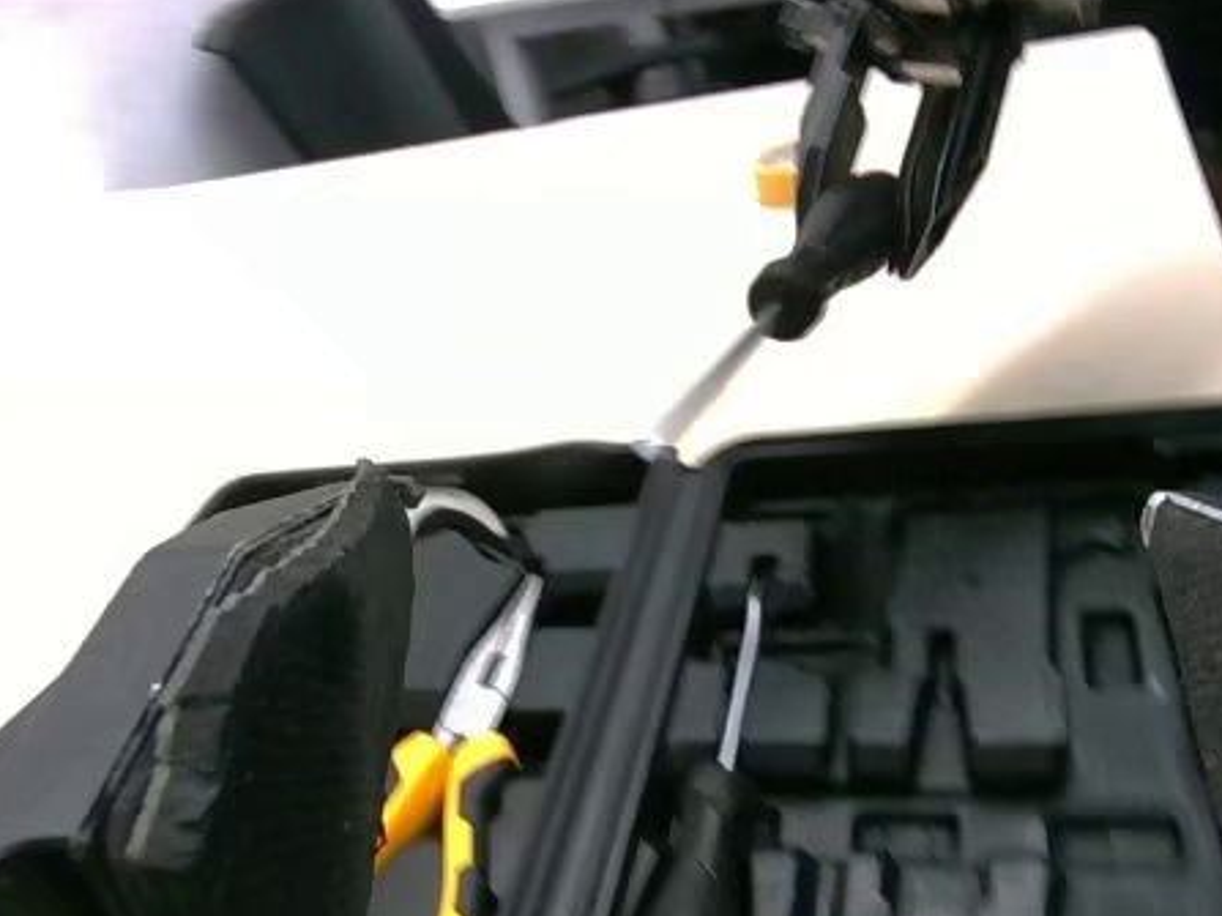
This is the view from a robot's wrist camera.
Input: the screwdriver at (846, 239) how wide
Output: 2.3 centimeters
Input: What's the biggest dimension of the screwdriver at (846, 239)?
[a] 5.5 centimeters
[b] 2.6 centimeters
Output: [a] 5.5 centimeters
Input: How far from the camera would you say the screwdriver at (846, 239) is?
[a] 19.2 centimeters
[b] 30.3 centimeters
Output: [b] 30.3 centimeters
